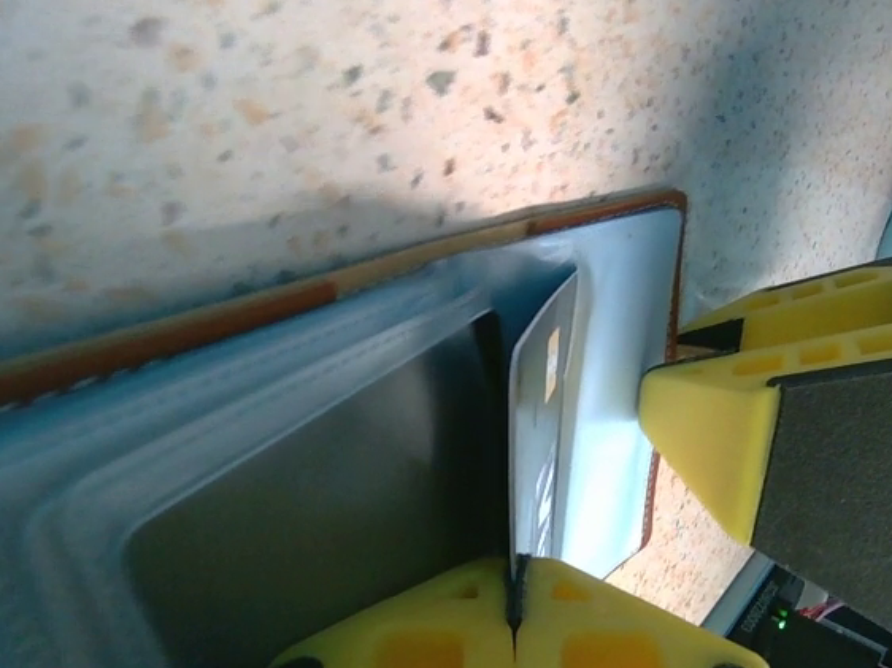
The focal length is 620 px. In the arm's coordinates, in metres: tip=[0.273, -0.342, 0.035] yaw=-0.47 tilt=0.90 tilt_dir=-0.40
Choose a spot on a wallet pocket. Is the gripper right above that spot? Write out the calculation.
Wallet pocket: at (611, 383)
Spot straight below the gripper: (432, 544)
Gap right in the picture: about 0.059 m
Gap up in the picture: about 0.008 m
Picture right, in the arm's axes = (cos(yaw), sin(yaw)) = (cos(-0.47), sin(-0.47)) = (0.892, -0.453)
Picture up, in the arm's axes = (-sin(yaw), cos(yaw)) = (0.453, 0.892)
Move = gap right * picture right + gap up * picture up = 0.059 * (0.892, -0.453) + 0.008 * (0.453, 0.892) = (0.056, -0.020) m
Target = tip + move = (0.273, -0.342) + (0.056, -0.020) = (0.329, -0.362) m
Length of the move = sqrt(0.056^2 + (-0.020)^2) = 0.059 m
Lined up (within 0.02 m)? 0.059 >= 0.02, so no
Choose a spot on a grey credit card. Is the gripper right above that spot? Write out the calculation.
Grey credit card: at (540, 402)
Spot straight below the gripper: (432, 544)
Gap right in the picture: about 0.023 m
Gap up in the picture: about 0.019 m
Picture right, in the arm's axes = (cos(yaw), sin(yaw)) = (cos(-0.47), sin(-0.47)) = (0.892, -0.453)
Picture up, in the arm's axes = (-sin(yaw), cos(yaw)) = (0.453, 0.892)
Move = gap right * picture right + gap up * picture up = 0.023 * (0.892, -0.453) + 0.019 * (0.453, 0.892) = (0.029, 0.007) m
Target = tip + move = (0.273, -0.342) + (0.029, 0.007) = (0.302, -0.335) m
Length of the move = sqrt(0.029^2 + 0.007^2) = 0.030 m
Lined up (within 0.02 m)? 0.030 >= 0.02, so no
